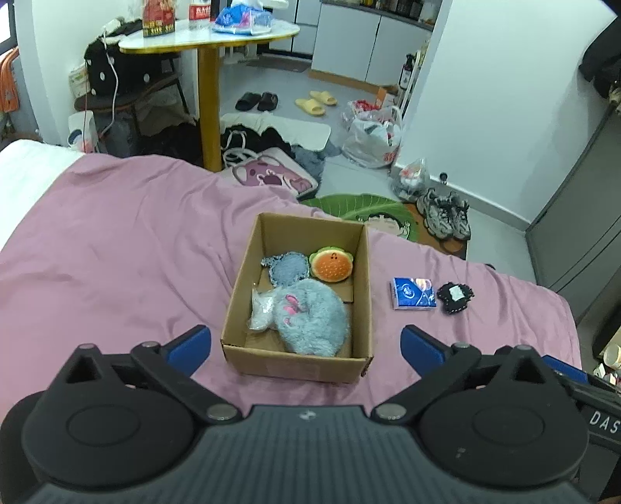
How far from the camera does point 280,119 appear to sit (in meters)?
1.583

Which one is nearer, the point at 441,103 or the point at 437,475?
the point at 437,475

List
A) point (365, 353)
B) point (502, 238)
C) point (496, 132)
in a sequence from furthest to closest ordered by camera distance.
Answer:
point (502, 238)
point (496, 132)
point (365, 353)

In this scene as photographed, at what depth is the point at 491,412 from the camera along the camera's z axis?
5.1cm

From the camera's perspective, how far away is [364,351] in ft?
0.968

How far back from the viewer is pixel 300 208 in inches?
20.58

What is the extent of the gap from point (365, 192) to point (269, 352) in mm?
1153

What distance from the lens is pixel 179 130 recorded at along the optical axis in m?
1.128

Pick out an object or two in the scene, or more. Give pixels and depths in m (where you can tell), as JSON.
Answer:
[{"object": "blue tissue pack", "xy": [412, 292], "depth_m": 0.429}, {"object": "round table", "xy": [209, 39], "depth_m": 0.497}, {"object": "small black pouch", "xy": [455, 297], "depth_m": 0.426}, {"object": "pink bedsheet", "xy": [116, 251], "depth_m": 0.418}, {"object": "open cardboard box", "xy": [358, 286]}, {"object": "clear plastic bag", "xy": [260, 310]}]

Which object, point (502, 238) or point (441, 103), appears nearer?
point (441, 103)

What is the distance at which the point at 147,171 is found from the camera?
519 mm

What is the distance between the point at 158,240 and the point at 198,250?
3.08 inches

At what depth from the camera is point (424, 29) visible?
1542 mm

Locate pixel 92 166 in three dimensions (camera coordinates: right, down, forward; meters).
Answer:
(-0.489, -0.213, 0.507)

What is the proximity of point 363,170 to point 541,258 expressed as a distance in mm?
1084

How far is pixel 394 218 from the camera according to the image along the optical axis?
1.213m

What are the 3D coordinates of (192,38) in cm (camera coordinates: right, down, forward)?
(-27.3, -53.3, 50.6)

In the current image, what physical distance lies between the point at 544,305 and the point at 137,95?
4.822 feet
